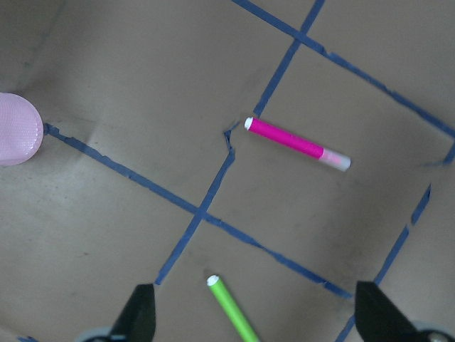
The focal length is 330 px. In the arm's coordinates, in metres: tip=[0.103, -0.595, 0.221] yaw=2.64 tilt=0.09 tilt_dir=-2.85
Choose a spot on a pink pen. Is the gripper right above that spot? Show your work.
Pink pen: pixel (296, 144)
Going straight down, the gripper lands at: (227, 215)
Offset right in the image: about 0.079 m
Offset up in the image: about 0.082 m
Image right, in the arm's axes = (cos(yaw), sin(yaw)) = (cos(2.64), sin(2.64)) = (-0.877, 0.481)
Image up, in the arm's axes = (-sin(yaw), cos(yaw)) = (-0.481, -0.877)
Move = offset right * image right + offset up * image up = 0.079 * (-0.877, 0.481) + 0.082 * (-0.481, -0.877) = (-0.109, -0.034) m
Goal = tip + move = (0.103, -0.595) + (-0.109, -0.034) = (-0.006, -0.629) m
Distance to move = sqrt((-0.109)^2 + (-0.034)^2) = 0.114 m
Lined up (within 0.02 m)? 0.114 >= 0.02, so no
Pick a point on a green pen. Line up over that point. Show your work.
Green pen: pixel (231, 310)
Going straight down, the gripper lands at: (227, 215)
Offset right in the image: about 0.002 m
Offset up in the image: about -0.112 m
Image right, in the arm's axes = (cos(yaw), sin(yaw)) = (cos(2.64), sin(2.64)) = (-0.877, 0.481)
Image up, in the arm's axes = (-sin(yaw), cos(yaw)) = (-0.481, -0.877)
Move = offset right * image right + offset up * image up = 0.002 * (-0.877, 0.481) + (-0.112) * (-0.481, -0.877) = (0.052, 0.099) m
Goal = tip + move = (0.103, -0.595) + (0.052, 0.099) = (0.155, -0.496) m
Distance to move = sqrt(0.052^2 + 0.099^2) = 0.112 m
Already lined up (within 0.02 m)? 0.112 >= 0.02, so no
